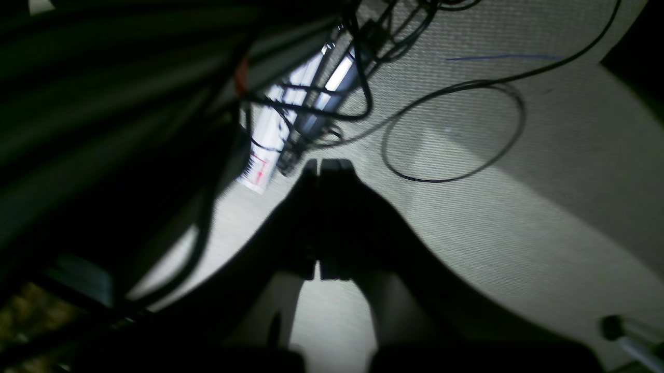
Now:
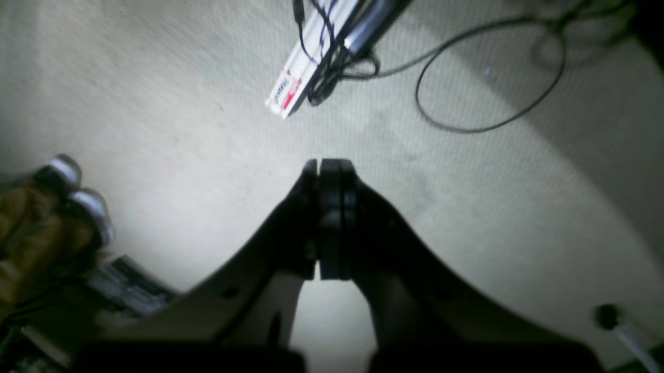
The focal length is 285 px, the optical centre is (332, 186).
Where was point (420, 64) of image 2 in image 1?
[382, 129]
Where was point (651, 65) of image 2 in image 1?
[615, 109]
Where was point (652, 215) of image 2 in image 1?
[640, 238]
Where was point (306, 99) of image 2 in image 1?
[277, 171]
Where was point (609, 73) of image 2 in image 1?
[572, 120]
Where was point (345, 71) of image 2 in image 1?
[312, 142]
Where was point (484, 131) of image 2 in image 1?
[456, 180]
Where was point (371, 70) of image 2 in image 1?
[336, 139]
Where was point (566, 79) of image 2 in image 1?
[529, 129]
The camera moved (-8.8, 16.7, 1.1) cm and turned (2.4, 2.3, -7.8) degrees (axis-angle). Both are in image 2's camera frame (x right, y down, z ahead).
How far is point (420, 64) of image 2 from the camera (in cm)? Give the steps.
In image 1: (382, 129)
Lens distortion: small
Without the rotation = (382, 129) rotated by (-2.4, -2.3, 7.8) degrees = (376, 148)
Parallax in y = 148 - 64 = 84 px
Pixels from centre = 148 - 186 = -38 px
Depth = (focal length * move down - pixels from centre * move ahead) / parallax = (285 * 16.7 - (-38) * 1.1) / 84 = (4759.5 - (-41.8)) / 84 = 4801.3 / 84 = 57.2 cm
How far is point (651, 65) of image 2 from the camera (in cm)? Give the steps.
In image 1: (615, 109)
Lens distortion: too large to triangulate
Depth by eye ≈ 48.8 cm
